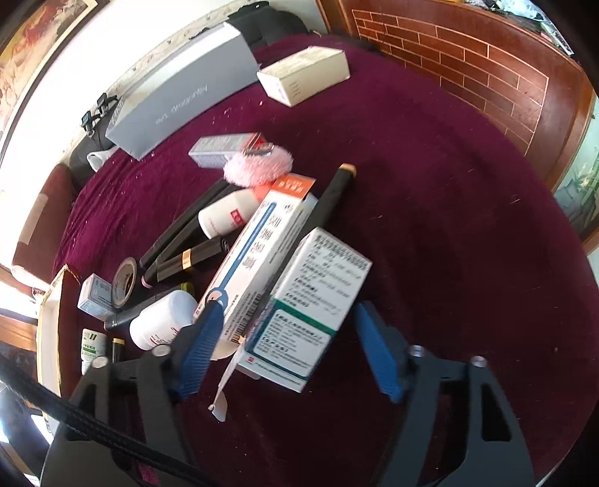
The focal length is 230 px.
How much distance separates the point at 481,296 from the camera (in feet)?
0.330

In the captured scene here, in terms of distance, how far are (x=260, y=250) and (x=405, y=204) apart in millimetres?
104

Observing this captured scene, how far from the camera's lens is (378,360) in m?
0.078

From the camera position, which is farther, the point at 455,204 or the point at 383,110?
the point at 383,110

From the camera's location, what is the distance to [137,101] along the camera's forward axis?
366mm

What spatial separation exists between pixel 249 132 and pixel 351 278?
0.220 m

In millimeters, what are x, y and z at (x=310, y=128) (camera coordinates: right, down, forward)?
(23, -120, 214)

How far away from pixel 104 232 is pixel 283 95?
35.3 centimetres

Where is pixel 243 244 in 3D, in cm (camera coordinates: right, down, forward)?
(-3.0, -0.2, 15.6)

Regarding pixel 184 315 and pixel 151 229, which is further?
pixel 151 229

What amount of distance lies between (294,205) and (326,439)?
15.2 cm

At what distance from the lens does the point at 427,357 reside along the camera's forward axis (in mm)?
64

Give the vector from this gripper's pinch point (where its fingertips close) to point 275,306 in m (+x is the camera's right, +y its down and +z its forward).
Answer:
(-0.007, -0.010, -0.027)

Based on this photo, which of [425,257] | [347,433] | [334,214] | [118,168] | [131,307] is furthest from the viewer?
[118,168]

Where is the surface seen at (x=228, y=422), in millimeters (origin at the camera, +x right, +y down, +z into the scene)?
(-41, 122, 122)

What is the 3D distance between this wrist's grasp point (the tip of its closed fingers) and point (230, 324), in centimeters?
4.0

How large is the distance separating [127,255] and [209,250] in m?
0.163

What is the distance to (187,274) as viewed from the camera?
176 mm

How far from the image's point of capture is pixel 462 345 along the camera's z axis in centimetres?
9.5

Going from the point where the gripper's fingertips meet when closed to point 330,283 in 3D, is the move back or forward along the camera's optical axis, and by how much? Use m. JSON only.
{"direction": "back", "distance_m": 0.023}

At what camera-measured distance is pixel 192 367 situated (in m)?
0.072

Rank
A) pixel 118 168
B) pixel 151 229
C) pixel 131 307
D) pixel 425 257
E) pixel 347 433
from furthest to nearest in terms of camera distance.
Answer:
pixel 118 168 → pixel 151 229 → pixel 131 307 → pixel 425 257 → pixel 347 433

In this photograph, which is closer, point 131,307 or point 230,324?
point 230,324

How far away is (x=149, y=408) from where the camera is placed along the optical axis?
44 mm

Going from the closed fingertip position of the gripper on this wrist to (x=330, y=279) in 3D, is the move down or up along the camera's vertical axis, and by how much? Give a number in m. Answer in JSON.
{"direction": "up", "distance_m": 0.021}

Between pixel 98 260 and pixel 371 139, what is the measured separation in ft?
1.330

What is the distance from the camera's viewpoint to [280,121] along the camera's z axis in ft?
0.781
